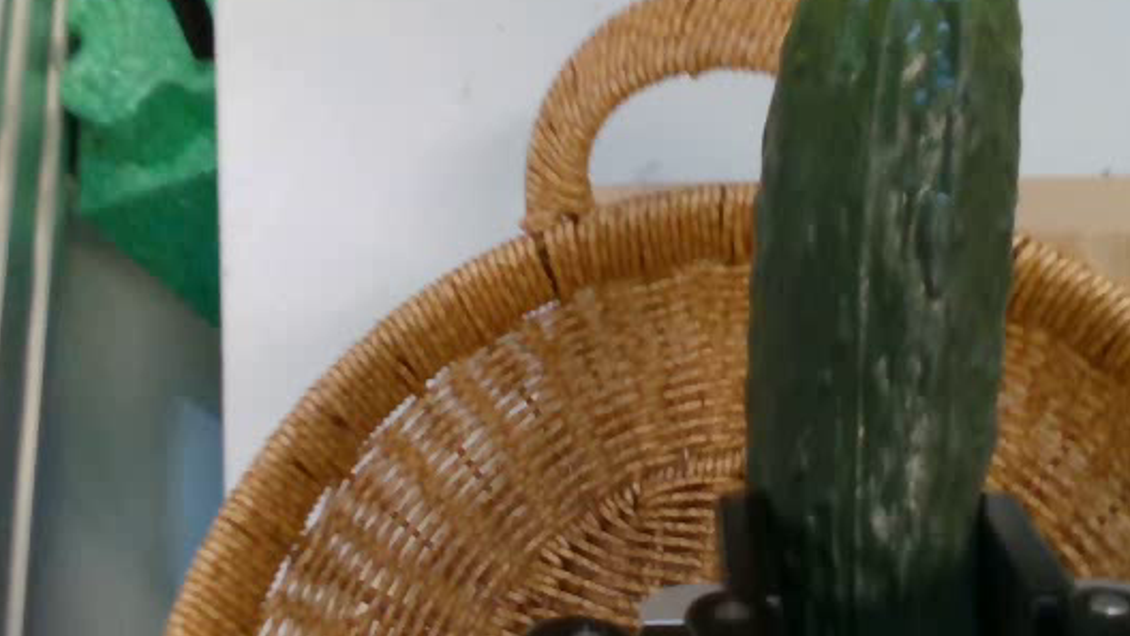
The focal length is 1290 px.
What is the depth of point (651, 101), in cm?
47.6
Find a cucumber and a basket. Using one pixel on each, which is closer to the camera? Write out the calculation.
Cucumber: pixel (882, 238), depth ≈ 15.5 cm
Basket: pixel (512, 461), depth ≈ 36.8 cm
Compare the depths: 15.5 < 36.8
Closer: cucumber
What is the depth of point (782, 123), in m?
0.164
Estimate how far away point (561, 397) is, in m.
0.365
